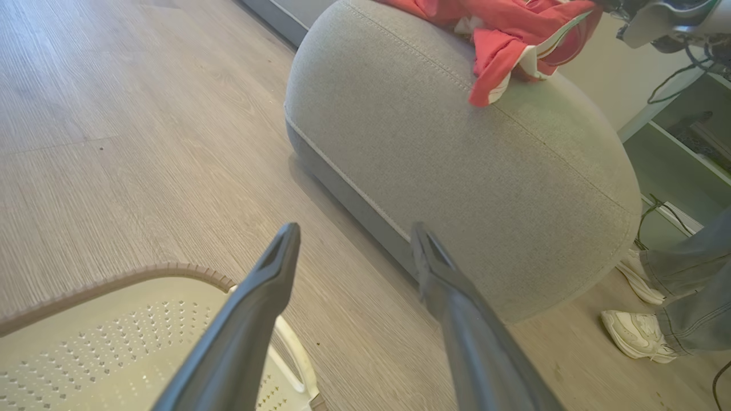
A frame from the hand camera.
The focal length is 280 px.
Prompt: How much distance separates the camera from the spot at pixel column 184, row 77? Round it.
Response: 0.69 meters

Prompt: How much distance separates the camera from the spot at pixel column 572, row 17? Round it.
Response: 0.31 meters

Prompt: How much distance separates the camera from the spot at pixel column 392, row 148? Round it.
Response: 0.42 meters

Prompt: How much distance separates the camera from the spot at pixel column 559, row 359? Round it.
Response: 0.59 meters

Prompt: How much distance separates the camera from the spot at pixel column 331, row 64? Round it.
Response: 0.44 meters

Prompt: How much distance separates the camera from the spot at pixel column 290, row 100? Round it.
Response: 0.52 meters

